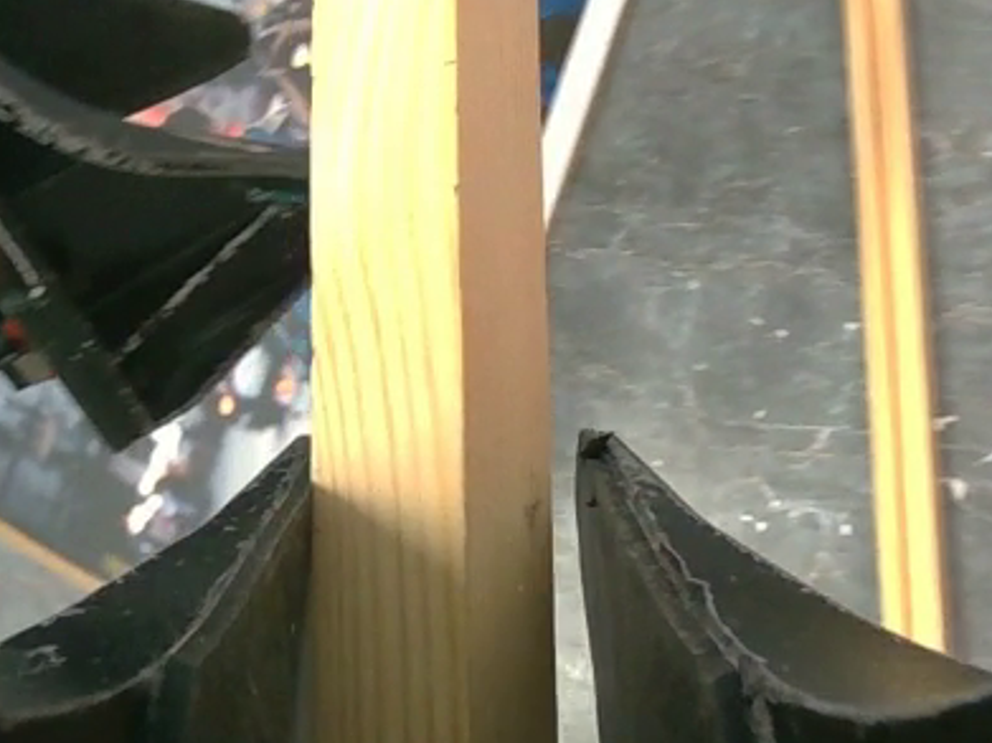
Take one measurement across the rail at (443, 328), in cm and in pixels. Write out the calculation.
True size ≈ 2.7 cm
Edges: (313, 330), (546, 328)
Size in pixels = √((546 - 313)² + (330 - 328)²) = 233 px
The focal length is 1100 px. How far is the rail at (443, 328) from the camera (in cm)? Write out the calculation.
Distance = focal length × true size / size in pixels = 1100 × 2.7 / 233 = 12.7 cm
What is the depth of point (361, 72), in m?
0.13
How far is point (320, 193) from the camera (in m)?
0.13
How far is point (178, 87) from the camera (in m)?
0.31
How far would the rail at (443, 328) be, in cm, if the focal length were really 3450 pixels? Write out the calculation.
Distance = focal length × true size / size in pixels = 3450 × 2.7 / 233 = 40.0 cm
